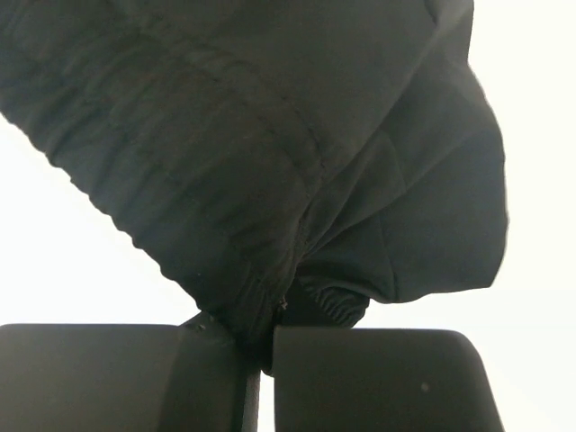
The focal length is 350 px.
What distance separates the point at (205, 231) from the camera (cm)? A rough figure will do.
About 8cm.
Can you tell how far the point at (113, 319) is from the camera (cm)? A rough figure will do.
About 33cm.
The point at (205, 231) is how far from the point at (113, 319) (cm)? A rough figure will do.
About 30cm.
